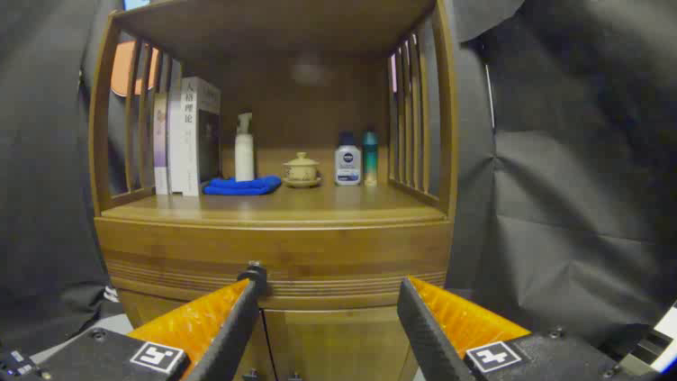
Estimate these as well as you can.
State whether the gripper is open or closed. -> The gripper is open.
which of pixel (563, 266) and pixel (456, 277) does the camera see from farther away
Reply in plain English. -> Between pixel (563, 266) and pixel (456, 277), the more distant from the lens is pixel (456, 277).
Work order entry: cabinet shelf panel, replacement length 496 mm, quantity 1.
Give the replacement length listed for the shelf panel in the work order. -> 496 mm
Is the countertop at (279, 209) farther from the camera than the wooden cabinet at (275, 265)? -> yes
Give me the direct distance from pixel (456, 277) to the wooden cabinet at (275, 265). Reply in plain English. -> Between pixel (456, 277) and the wooden cabinet at (275, 265), the distance is 1038 mm.
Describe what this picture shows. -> A gripper with two orange-lined fingers faces a wooden cabinet whose open shelf holds books, a white pump bottle, a blue cloth, a lidded cup on a saucer and two other bottles, with dark sheeting on both sides.
